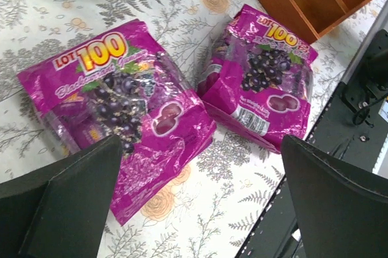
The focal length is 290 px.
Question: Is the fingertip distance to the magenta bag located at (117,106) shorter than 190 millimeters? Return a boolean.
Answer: True

